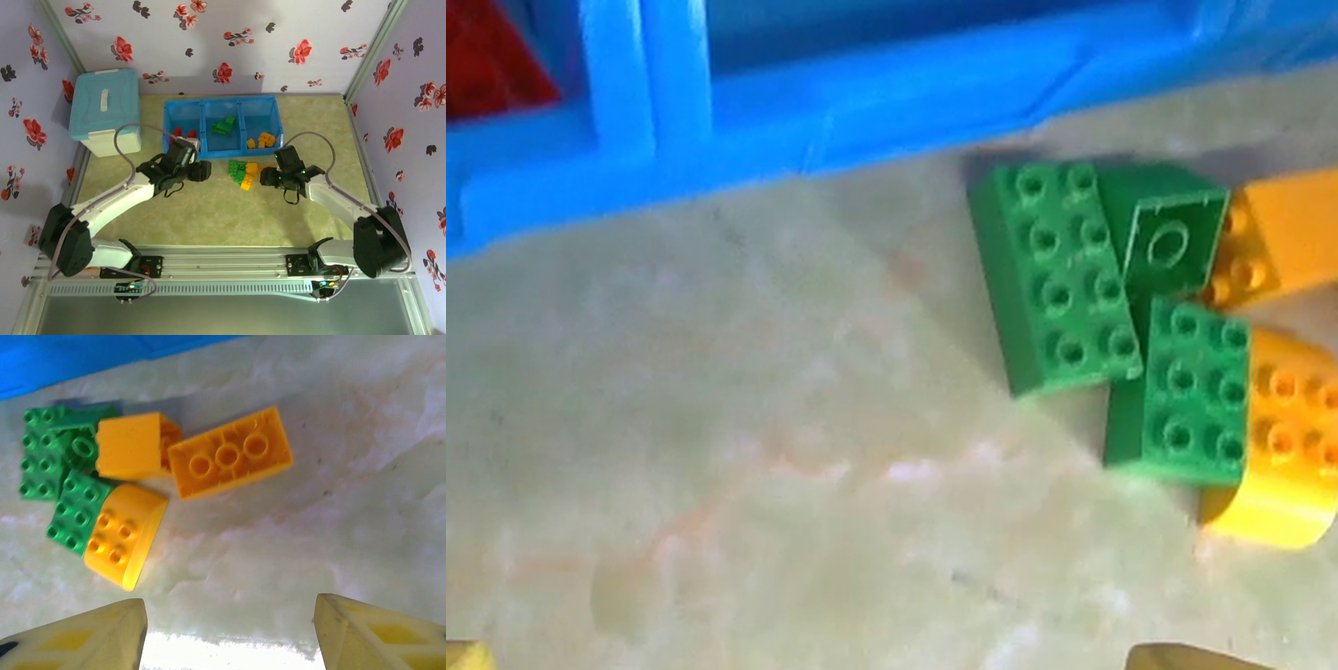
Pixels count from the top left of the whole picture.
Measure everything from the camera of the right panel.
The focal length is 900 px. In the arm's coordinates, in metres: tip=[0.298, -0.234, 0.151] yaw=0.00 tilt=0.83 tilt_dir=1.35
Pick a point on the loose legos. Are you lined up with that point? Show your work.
Loose legos: pixel (1175, 342)
Where the gripper would land if it went straight down: (682, 622)
Offset right in the picture ≈ 0.132 m
Offset up in the picture ≈ 0.076 m
Picture right, in the arm's axes = (cos(yaw), sin(yaw)) = (cos(0.00), sin(0.00)) = (1.000, 0.000)
Picture up, in the arm's axes = (-sin(yaw), cos(yaw)) = (0.000, 1.000)
Move = offset right * picture right + offset up * picture up = 0.132 * (1.000, 0.000) + 0.076 * (0.000, 1.000) = (0.132, 0.076) m
Target = tip + move = (0.298, -0.234) + (0.132, 0.076) = (0.430, -0.158) m
Length of the move = sqrt(0.132^2 + 0.076^2) = 0.152 m
Lined up (within 0.02 m)? 0.152 >= 0.02, so no
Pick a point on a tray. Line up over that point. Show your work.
Tray: pixel (616, 147)
Where the gripper would land if it went straight down: (682, 622)
Offset right in the picture ≈ -0.024 m
Offset up in the picture ≈ 0.095 m
Picture right, in the arm's axes = (cos(yaw), sin(yaw)) = (cos(0.00), sin(0.00)) = (1.000, 0.000)
Picture up, in the arm's axes = (-sin(yaw), cos(yaw)) = (0.000, 1.000)
Move = offset right * picture right + offset up * picture up = -0.024 * (1.000, 0.000) + 0.095 * (0.000, 1.000) = (-0.024, 0.095) m
Target = tip + move = (0.298, -0.234) + (-0.024, 0.095) = (0.274, -0.139) m
Length of the move = sqrt((-0.024)^2 + 0.095^2) = 0.098 m
Lined up already (within 0.02 m)? 0.098 >= 0.02, so no
